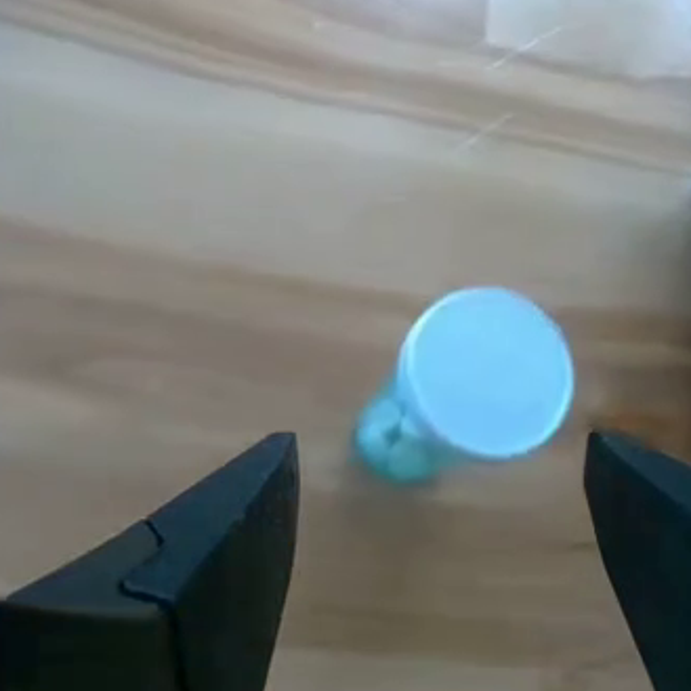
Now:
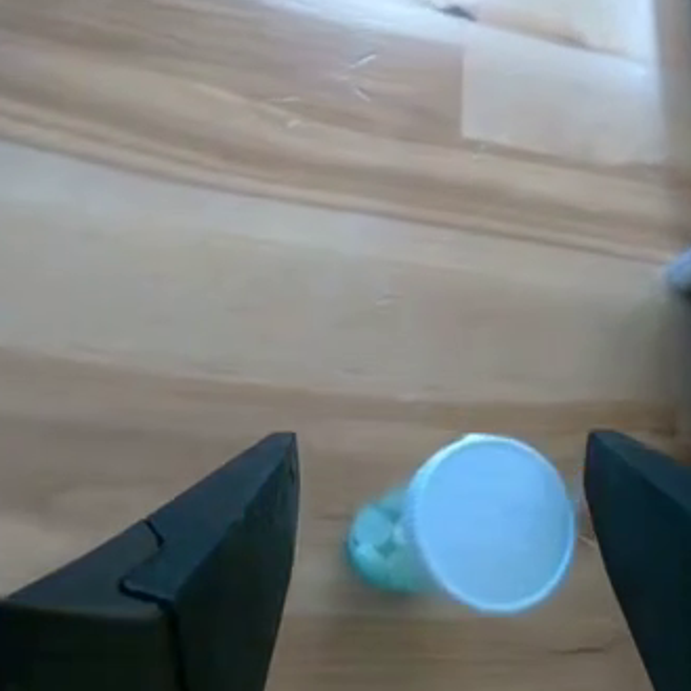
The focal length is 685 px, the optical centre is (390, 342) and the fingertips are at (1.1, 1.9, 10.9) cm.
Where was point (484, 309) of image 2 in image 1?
[503, 214]
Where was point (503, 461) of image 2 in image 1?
[504, 308]
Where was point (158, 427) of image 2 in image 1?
[174, 308]
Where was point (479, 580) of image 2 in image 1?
[476, 429]
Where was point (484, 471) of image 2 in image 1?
[485, 318]
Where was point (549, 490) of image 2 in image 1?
[549, 346]
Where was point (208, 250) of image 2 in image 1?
[230, 144]
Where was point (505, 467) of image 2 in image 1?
[506, 316]
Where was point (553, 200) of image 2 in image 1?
[578, 110]
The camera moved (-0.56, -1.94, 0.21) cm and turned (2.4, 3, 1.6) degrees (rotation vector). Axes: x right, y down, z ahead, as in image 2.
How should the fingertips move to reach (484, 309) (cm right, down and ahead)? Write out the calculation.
In image 1: (503, 214)
Lens distortion: small
Without the rotation = (503, 214) rotated by (-2.4, -3, -1.6) degrees = (463, 242)
Parallax in y = 242 − 309 = -67 px
Pixels from centre = 242 − 342 = -100 px
Depth = (focal length × move down − pixels from centre × move ahead) / parallax = (685 × (-1.94) − (-100) × 0.21) / (-67) = (-1328.9 − (-21)) / (-67) = -1307.9 / (-67) = 19.5 cm
Right of the camera = (x − centre x) × depth / focal length = (484 − 390) × 19.5 / 685 = 2.7 cm
Down from the camera = (y − centre y) × depth / focal length = (309 − 342) × 19.5 / 685 = -0.9 cm
From the fingertips = (right, down, depth) − fingertips = (2.7, -0.9, 19.5) − (1.1, 1.9, 10.9) = (1.6, -2.8, 8.6) cm
Between the fingers? no
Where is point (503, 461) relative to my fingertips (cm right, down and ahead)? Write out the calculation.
In image 1: (504, 308)
Lens distortion: small
Without the rotation = (504, 308) rotated by (-2.4, -3, -1.6) degrees = (467, 334)
Parallax in y = 334 − 461 = -127 px
Pixels from centre = 334 − 342 = -8 px
Depth = (focal length × move down − pixels from centre × move ahead) / parallax = (685 × (-1.94) − (-8) × 0.21) / (-127) = (-1328.9 − (-1.68)) / (-127) = -1327.22 / (-127) = 10.5 cm
Right of the camera = (x − centre x) × depth / focal length = (503 − 390) × 10.5 / 685 = 1.7 cm
Down from the camera = (y − centre y) × depth / focal length = (461 − 342) × 10.5 / 685 = 1.8 cm
From the fingertips = (right, down, depth) − fingertips = (1.7, 1.8, 10.5) − (1.1, 1.9, 10.9) = (0.6, -0.1, -0.4) cm
Between the fingers? yes
